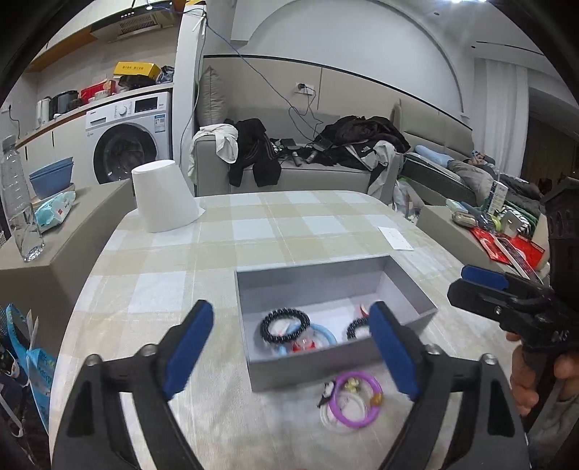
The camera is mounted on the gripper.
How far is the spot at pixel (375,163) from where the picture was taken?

134.5 cm

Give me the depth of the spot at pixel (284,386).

16.7 cm

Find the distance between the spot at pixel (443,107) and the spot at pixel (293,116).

208.8 cm

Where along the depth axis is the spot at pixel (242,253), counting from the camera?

33.9 cm

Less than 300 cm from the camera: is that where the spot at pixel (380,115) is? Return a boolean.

true

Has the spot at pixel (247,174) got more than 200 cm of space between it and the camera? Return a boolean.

false

